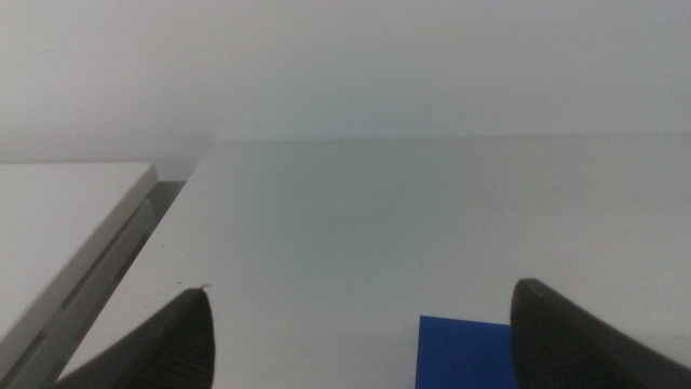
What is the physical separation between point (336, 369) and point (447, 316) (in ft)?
0.30

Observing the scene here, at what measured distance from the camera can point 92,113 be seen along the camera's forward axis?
0.62m

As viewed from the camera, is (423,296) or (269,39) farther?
(269,39)

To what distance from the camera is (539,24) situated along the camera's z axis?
1.796 feet

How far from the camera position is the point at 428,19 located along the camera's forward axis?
548mm

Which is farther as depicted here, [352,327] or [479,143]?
[479,143]

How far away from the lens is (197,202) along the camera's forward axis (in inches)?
20.07

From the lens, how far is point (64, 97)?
0.61 metres

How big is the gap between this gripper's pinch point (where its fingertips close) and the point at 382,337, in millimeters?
232

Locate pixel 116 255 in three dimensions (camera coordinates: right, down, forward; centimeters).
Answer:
(-23.0, 6.1, 49.4)

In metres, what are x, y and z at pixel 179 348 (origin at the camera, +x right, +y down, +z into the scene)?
(-0.033, 0.031, 0.098)

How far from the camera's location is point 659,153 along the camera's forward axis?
563mm

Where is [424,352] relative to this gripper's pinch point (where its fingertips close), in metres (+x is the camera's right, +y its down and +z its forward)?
(0.039, 0.055, 0.146)

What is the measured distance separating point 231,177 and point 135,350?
0.48 metres

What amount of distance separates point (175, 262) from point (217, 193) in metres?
0.12

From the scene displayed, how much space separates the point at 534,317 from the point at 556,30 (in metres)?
0.53

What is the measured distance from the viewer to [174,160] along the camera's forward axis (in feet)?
2.13

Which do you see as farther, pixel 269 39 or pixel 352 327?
pixel 269 39

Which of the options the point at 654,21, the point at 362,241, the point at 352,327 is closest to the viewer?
the point at 352,327

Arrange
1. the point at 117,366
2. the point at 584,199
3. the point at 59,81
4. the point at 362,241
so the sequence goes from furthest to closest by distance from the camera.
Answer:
the point at 59,81, the point at 584,199, the point at 362,241, the point at 117,366

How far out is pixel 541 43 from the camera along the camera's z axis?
0.56 meters

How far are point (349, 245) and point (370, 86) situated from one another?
0.774ft

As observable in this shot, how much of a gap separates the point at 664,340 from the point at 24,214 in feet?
1.87

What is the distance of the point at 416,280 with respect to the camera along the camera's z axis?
1.282 ft

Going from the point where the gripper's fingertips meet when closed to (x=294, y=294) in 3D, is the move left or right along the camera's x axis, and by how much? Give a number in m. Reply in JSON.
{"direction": "left", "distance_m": 0.044}

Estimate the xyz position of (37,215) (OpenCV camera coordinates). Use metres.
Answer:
(-0.311, 0.021, 0.497)

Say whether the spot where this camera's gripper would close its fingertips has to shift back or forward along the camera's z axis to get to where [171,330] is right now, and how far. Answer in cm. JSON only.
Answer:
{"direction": "back", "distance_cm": 2.5}
